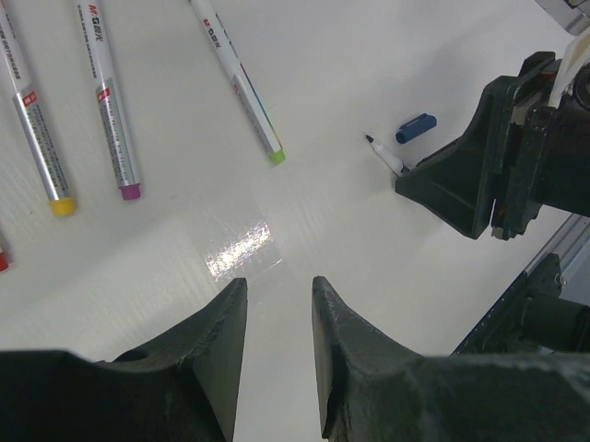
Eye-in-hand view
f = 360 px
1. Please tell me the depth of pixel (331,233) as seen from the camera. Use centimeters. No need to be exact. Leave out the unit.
27
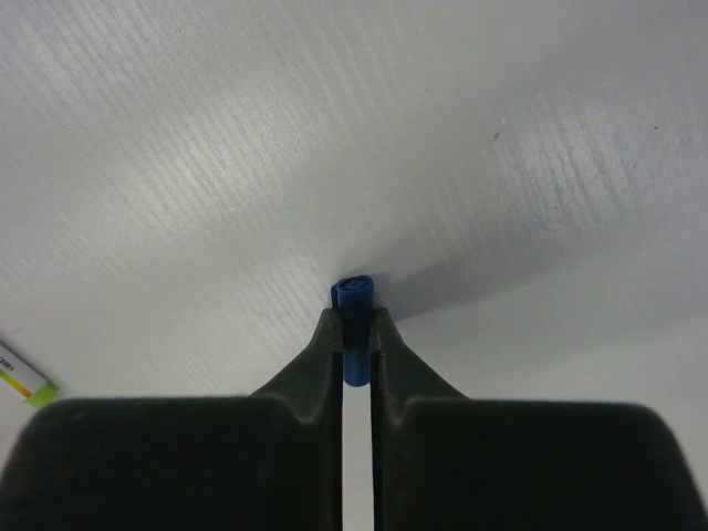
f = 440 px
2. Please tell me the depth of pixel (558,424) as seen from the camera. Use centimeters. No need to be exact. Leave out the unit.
3
